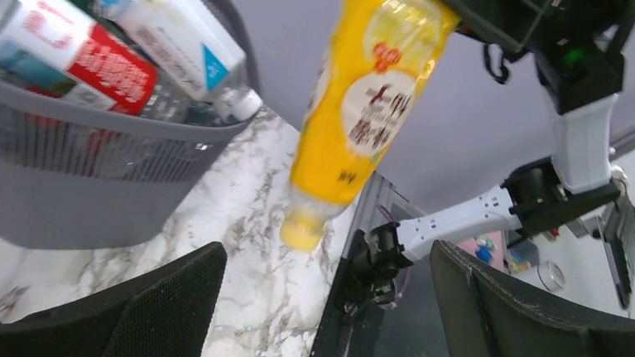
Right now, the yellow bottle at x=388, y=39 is 0.12 metres from the gripper tips.
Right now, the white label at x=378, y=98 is 0.10 metres from the gripper tips.
